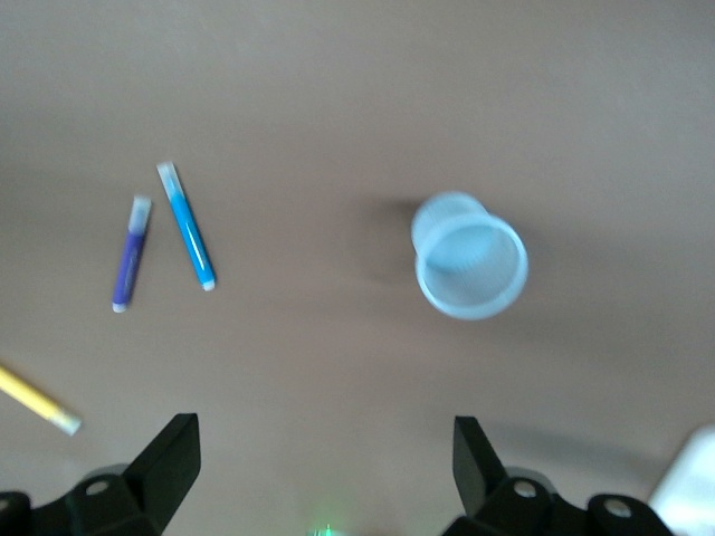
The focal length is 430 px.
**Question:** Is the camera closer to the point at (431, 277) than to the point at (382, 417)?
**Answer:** yes

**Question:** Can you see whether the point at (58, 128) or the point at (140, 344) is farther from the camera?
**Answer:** the point at (140, 344)

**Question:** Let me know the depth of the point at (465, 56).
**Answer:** 38.7 cm

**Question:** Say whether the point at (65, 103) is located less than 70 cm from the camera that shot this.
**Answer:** yes

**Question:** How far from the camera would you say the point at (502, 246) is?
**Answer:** 40.3 cm

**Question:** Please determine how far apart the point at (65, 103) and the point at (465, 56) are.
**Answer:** 37.7 cm

